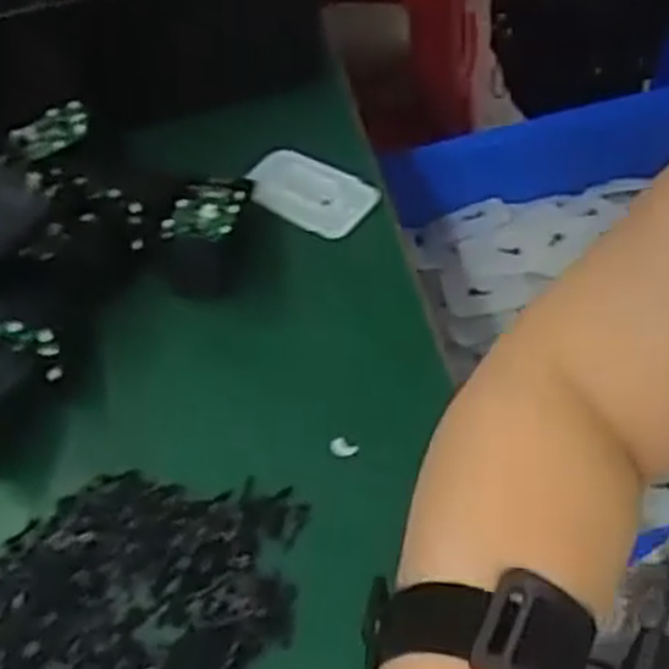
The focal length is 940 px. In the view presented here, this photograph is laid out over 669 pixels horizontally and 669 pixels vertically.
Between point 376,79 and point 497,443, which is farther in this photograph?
point 376,79

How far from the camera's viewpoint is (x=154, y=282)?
45.3 cm

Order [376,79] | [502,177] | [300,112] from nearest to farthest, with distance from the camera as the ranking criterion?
[300,112], [502,177], [376,79]

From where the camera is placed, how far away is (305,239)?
483 millimetres

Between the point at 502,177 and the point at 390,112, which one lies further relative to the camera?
the point at 390,112

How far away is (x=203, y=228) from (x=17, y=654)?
20.3 cm

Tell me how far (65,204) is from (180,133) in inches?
3.58

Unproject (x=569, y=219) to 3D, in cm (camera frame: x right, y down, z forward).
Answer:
(20.2, -9.9, 80.1)

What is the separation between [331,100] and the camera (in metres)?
0.534

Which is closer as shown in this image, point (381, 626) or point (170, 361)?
point (381, 626)

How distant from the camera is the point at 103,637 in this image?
35.3cm

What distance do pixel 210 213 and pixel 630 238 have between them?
228mm

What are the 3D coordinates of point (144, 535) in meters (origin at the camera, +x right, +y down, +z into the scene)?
(-0.075, 0.080, 0.378)

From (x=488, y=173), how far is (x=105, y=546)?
21.24 inches

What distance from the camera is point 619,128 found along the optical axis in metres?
0.802

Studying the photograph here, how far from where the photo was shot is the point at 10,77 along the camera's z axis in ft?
1.644

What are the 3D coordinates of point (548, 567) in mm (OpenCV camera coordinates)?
(69, 75, 304)

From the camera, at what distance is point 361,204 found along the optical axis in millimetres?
494

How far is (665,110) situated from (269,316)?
1.641ft

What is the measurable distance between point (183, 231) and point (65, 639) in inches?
7.46

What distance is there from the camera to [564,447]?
30.0cm

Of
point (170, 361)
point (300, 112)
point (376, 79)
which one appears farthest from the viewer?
point (376, 79)

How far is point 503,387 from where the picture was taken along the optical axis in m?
0.308
